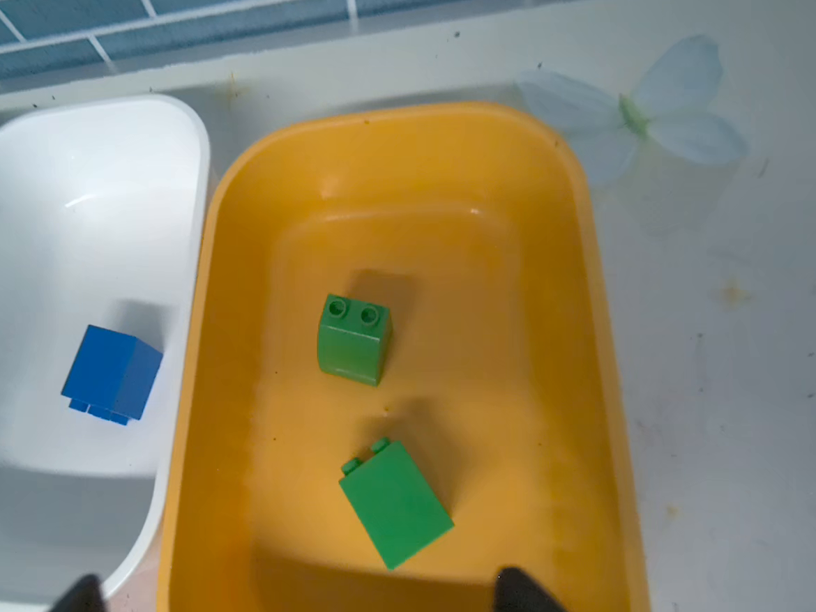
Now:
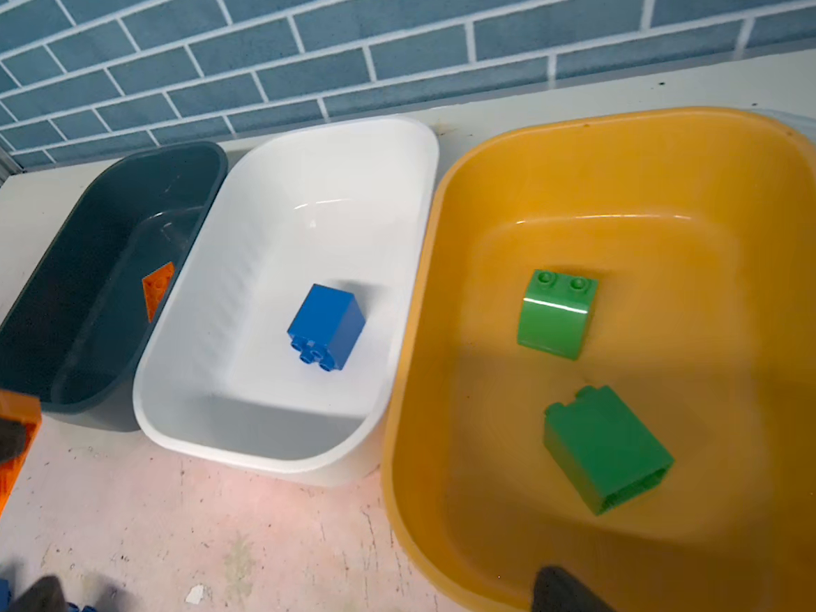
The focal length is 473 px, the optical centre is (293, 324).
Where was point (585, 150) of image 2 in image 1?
[369, 147]
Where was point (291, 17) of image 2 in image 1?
out of view
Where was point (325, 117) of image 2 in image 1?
[105, 60]
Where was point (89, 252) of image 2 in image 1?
out of view
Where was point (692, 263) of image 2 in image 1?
[481, 263]
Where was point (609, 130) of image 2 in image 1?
[390, 127]
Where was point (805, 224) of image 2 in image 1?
[568, 249]
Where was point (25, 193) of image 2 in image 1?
out of view
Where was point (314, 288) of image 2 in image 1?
[90, 330]
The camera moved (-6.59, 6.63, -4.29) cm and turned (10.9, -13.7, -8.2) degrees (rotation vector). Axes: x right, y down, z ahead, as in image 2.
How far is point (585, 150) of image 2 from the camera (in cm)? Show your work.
Same point in image 1: (369, 147)
Lens distortion: small, but non-square pixels can throw off triangulation
Depth ≈ 27.2 cm
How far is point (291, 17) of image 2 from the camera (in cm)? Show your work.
Same point in image 1: out of view, so can't triangulate
Depth ≈ 44.0 cm
